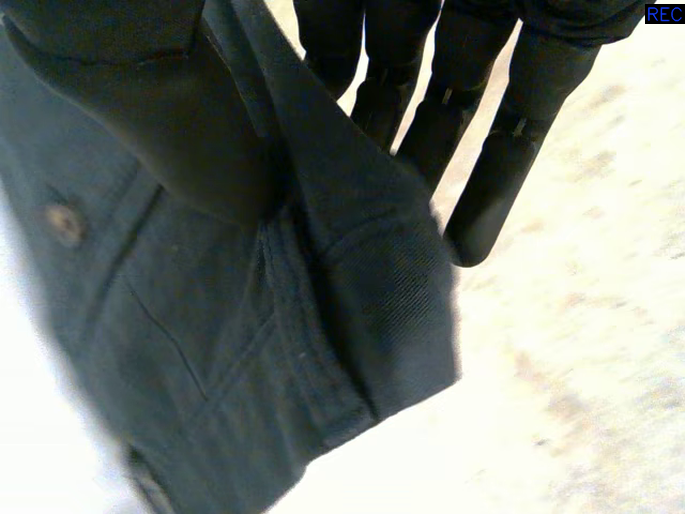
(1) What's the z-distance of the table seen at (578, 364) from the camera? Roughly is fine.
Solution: Around 52 centimetres.
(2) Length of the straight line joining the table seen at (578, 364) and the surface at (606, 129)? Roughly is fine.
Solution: Around 29 centimetres.
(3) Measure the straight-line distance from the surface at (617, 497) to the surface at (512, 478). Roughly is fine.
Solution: Around 11 centimetres.
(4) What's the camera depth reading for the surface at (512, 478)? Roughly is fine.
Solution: Around 54 centimetres.
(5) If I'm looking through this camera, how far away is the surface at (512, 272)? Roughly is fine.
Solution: Around 55 centimetres.
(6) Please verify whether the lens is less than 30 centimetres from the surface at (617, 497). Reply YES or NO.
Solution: NO.
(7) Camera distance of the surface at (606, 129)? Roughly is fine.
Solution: Around 52 centimetres.
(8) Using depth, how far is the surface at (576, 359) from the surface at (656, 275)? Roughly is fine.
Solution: Around 13 centimetres.
